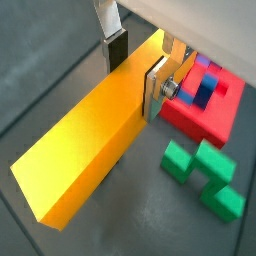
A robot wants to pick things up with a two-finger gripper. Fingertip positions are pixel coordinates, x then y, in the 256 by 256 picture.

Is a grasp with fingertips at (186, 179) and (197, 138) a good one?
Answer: Yes

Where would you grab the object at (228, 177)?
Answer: [[189, 146], [231, 185]]

